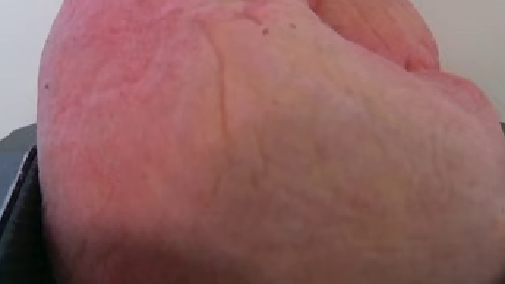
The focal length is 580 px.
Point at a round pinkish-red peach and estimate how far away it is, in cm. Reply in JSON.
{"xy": [272, 180], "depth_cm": 5.7}
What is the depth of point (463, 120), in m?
0.064
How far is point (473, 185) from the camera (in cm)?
6.2
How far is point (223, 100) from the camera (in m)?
0.058
